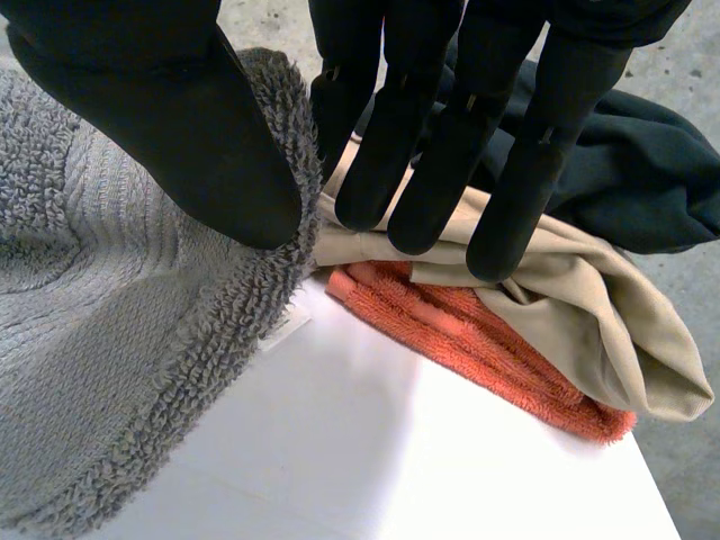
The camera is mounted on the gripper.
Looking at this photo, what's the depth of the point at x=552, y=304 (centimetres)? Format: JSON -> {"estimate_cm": 20.9}
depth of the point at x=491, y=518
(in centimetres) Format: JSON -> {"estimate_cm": 18.7}
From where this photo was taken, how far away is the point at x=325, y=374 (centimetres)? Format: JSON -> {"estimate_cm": 21.0}
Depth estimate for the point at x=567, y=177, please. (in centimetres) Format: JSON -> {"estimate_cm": 22.9}
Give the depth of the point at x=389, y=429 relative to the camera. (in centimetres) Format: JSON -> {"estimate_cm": 20.1}
